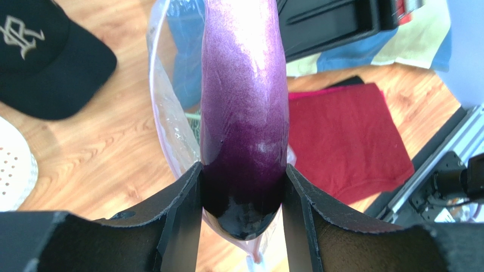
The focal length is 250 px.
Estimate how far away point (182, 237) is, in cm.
8.7
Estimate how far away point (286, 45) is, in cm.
15.8
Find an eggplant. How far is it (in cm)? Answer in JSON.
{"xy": [244, 125], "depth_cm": 10.7}
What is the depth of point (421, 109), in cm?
61.5
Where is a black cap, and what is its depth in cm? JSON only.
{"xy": [58, 62], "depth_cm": 36.7}
